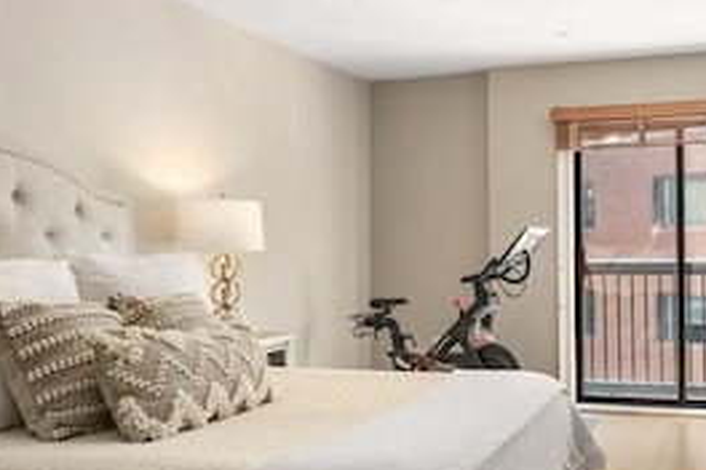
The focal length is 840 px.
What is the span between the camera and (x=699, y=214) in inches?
209

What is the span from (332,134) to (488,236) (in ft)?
4.11

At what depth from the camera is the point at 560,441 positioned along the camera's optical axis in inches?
104

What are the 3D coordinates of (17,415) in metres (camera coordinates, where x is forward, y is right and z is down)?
(2.55, -0.91, 0.51)

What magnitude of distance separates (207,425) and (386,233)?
3806 millimetres

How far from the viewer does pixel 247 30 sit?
4.83m

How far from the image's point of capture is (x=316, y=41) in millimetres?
5054

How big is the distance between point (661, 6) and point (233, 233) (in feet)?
7.89

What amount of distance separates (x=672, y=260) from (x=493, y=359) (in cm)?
142

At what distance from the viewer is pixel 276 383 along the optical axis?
3021mm

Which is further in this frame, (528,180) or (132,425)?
(528,180)

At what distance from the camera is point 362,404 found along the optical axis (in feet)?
8.59

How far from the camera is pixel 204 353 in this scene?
2541 mm

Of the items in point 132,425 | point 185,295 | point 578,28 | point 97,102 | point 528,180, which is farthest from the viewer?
point 528,180

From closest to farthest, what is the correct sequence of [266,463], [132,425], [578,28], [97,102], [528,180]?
[266,463] → [132,425] → [97,102] → [578,28] → [528,180]

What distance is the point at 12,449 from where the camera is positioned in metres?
2.22

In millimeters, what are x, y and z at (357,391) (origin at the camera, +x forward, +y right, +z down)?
(2819, 27, 519)

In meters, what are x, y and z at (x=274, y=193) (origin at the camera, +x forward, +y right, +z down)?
(5.05, -0.42, -0.24)

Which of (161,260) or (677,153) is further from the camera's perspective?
(677,153)

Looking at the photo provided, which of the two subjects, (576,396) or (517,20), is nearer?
(517,20)

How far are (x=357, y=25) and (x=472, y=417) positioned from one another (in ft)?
9.72

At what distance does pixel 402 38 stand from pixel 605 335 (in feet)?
8.11

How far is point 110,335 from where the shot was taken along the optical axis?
2.47 metres
